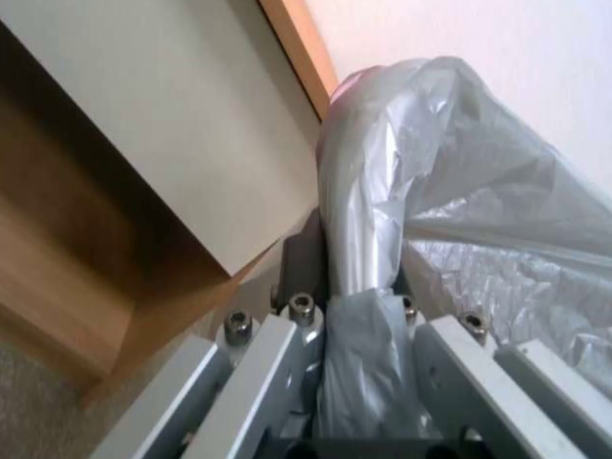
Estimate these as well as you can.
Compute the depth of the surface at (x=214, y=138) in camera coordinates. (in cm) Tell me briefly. Roughly 25.0 centimeters.
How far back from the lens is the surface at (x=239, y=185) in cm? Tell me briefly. Close to 27.2 centimeters.
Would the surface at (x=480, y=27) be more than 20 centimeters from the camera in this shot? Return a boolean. True
